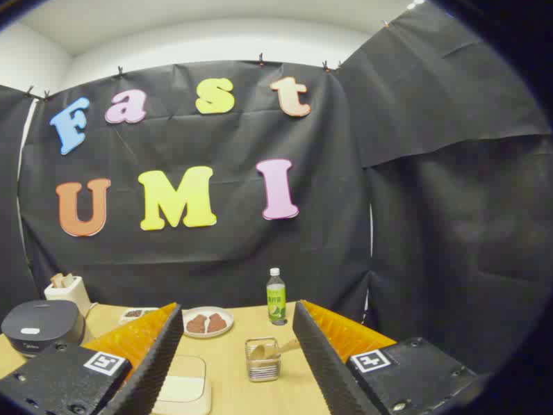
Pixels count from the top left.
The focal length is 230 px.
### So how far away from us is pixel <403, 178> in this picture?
87.2 cm

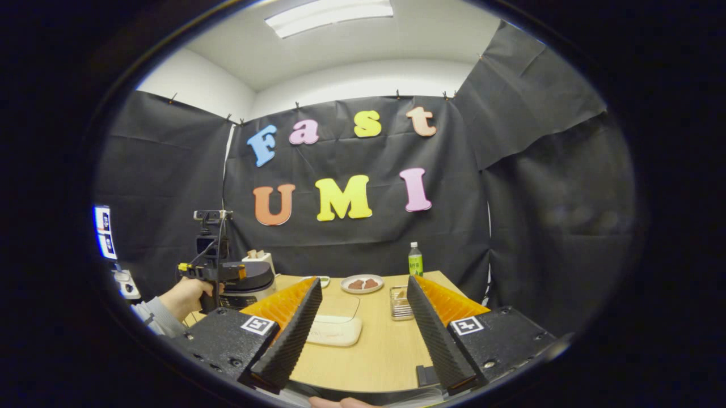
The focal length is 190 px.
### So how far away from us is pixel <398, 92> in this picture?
127.1 cm

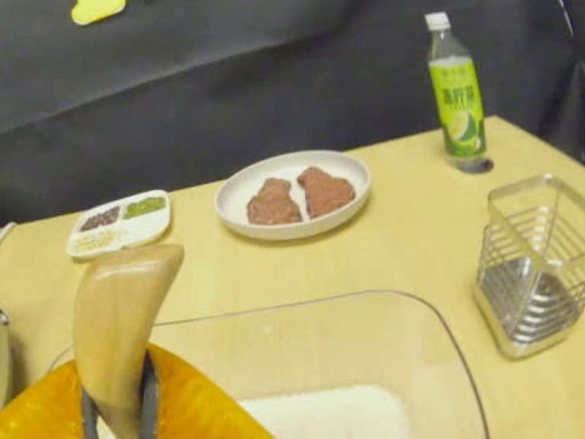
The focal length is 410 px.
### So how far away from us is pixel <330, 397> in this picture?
27.3 cm

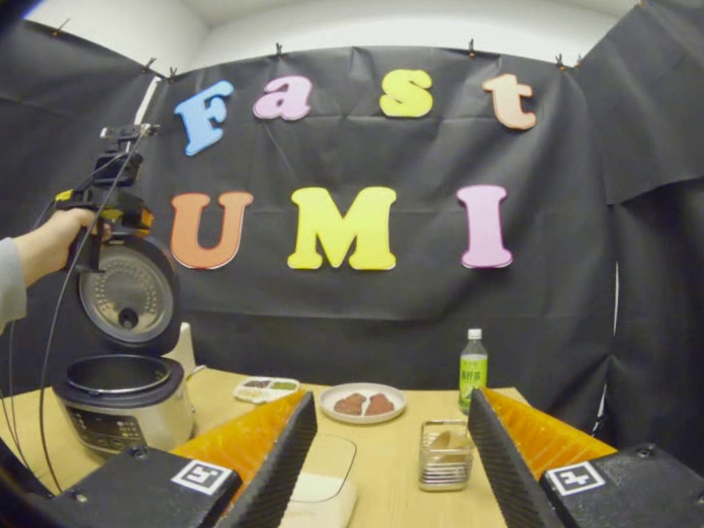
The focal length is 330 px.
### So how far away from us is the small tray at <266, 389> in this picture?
77.4 cm

